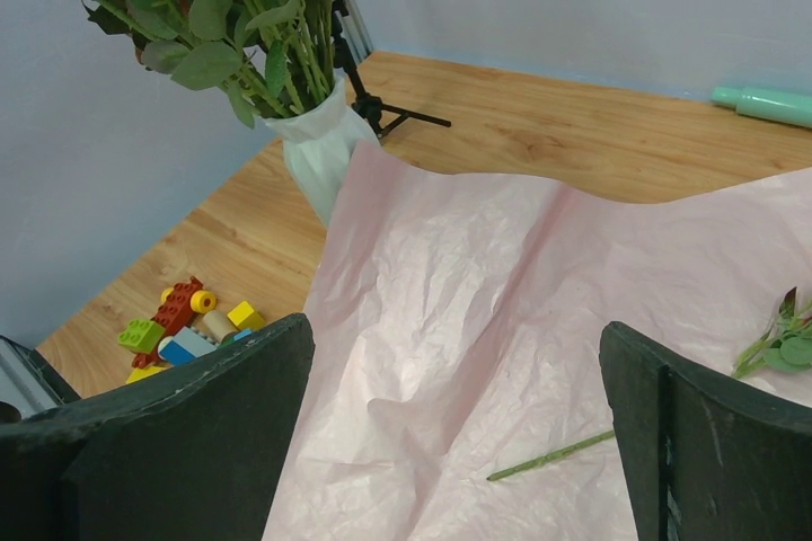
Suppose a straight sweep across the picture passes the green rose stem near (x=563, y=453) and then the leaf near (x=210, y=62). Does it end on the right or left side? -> Left.
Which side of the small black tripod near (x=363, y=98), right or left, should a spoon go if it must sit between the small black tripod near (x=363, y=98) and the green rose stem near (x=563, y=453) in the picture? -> Right.
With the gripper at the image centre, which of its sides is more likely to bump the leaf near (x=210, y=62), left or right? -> Left.
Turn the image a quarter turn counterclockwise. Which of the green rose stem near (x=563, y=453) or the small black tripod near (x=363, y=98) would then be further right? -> The green rose stem.
